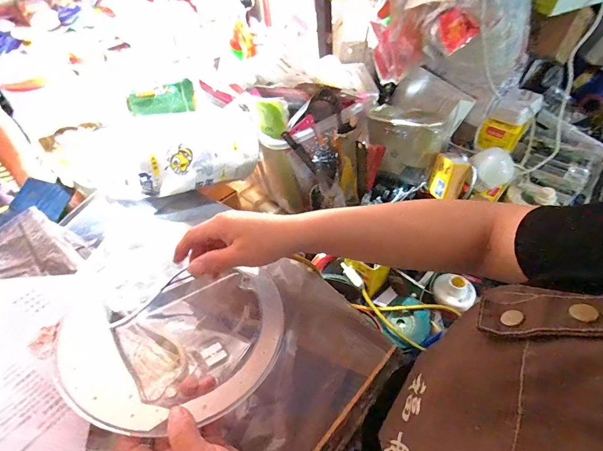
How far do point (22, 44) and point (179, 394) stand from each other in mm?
2600

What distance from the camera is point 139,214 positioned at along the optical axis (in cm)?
50.9

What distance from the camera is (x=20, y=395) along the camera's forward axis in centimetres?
30.1

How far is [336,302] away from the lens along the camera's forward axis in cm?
43.5

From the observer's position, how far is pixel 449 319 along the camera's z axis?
0.597m

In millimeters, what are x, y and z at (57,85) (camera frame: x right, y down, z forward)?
(-1490, -863, 2018)

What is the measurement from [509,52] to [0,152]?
1202mm

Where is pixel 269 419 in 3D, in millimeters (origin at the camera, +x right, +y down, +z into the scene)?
(-32, 197, 337)

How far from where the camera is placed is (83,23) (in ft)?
7.166

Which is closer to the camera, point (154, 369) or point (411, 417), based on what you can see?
point (411, 417)

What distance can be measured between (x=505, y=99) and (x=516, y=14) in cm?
20.1

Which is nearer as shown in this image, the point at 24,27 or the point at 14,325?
the point at 14,325

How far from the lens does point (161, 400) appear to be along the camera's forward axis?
29.7 cm

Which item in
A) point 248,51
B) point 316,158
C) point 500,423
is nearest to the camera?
point 500,423

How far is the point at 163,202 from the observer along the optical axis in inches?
20.36

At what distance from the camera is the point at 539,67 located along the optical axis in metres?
0.807

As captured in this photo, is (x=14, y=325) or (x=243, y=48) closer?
(x=14, y=325)

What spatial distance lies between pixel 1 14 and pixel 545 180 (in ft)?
9.668

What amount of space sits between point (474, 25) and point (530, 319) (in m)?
0.431

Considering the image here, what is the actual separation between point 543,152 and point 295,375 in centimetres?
75.0

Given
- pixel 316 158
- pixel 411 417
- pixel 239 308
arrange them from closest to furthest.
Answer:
pixel 411 417, pixel 239 308, pixel 316 158

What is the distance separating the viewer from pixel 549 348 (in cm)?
20.3

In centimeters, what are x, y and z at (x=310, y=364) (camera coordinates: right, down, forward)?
(1.0, 15.8, 37.3)
